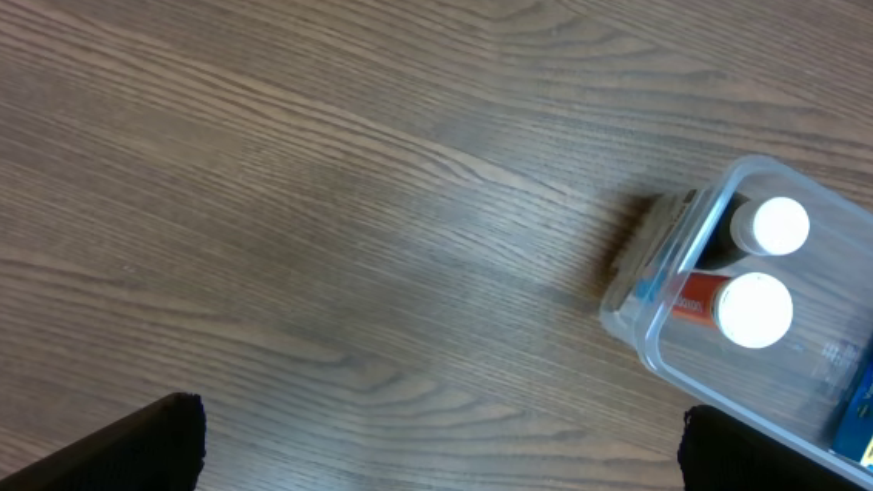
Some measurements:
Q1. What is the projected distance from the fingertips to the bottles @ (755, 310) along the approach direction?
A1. about 11.8 cm

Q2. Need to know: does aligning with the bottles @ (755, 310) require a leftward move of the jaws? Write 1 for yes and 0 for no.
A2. 0

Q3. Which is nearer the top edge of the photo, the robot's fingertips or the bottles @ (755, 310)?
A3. the bottles @ (755, 310)

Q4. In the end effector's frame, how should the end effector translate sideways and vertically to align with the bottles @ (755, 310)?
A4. 14.2 cm right and 5.2 cm down

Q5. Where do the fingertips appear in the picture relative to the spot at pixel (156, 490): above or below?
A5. above

